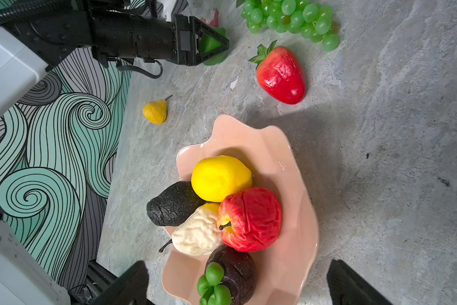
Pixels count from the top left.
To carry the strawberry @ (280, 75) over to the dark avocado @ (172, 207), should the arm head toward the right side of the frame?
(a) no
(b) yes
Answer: a
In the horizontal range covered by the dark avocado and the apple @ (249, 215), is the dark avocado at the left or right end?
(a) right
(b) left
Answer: b
